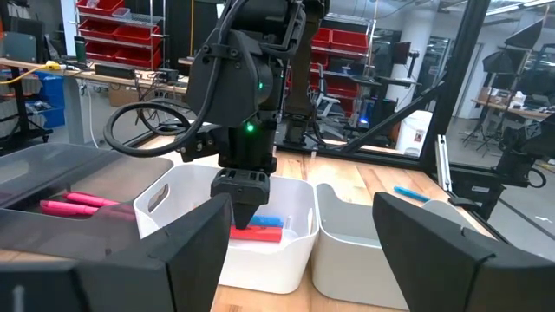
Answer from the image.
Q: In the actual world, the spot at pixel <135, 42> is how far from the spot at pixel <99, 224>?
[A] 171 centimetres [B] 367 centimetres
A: B
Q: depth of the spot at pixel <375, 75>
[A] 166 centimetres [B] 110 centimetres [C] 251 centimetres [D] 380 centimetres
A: D
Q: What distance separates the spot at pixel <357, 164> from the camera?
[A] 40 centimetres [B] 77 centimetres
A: B
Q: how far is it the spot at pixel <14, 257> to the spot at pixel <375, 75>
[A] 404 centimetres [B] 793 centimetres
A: A
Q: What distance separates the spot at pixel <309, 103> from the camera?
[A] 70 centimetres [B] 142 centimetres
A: A
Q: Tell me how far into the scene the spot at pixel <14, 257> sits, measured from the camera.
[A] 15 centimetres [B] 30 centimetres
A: B
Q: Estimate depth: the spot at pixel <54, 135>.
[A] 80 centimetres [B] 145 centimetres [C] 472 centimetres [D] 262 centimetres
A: D
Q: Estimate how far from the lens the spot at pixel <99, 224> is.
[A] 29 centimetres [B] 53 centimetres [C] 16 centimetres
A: A
